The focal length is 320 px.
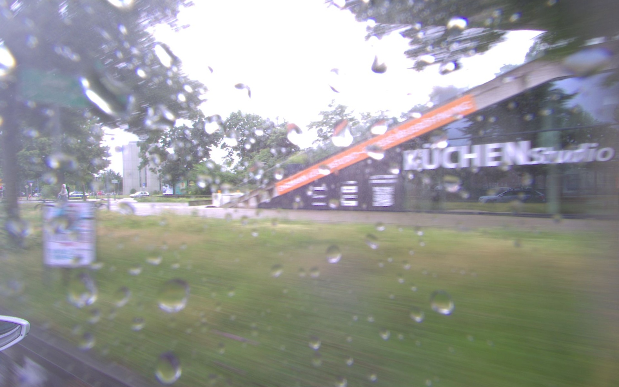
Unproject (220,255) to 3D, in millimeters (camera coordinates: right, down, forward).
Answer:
(-1724, 1033, 6081)

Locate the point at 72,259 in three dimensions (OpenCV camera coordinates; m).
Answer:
(-3.36, 0.82, 4.47)

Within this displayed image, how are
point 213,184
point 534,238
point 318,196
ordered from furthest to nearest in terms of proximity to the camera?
point 213,184 > point 318,196 > point 534,238

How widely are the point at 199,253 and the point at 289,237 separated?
233cm

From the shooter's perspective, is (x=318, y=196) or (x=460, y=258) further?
(x=318, y=196)

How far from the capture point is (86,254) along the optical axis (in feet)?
14.8

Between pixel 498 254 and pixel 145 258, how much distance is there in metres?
6.43

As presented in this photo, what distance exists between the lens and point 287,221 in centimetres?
1104

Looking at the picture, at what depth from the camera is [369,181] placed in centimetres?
1704

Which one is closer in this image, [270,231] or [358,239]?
[358,239]

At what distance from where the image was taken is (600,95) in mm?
2162

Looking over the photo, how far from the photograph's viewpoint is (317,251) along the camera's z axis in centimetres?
602

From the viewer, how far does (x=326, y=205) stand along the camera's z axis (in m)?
18.6

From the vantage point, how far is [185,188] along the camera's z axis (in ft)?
169

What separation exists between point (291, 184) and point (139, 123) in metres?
13.2

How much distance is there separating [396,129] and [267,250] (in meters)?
11.9

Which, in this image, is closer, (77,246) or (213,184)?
(77,246)

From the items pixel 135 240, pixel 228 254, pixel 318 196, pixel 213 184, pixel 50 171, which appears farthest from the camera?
pixel 213 184

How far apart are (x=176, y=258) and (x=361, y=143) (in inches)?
516

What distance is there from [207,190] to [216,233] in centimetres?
4580

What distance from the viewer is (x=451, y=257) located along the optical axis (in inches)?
224

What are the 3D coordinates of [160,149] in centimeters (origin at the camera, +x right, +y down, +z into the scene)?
(-2752, -883, 5834)

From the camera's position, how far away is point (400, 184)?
634 inches
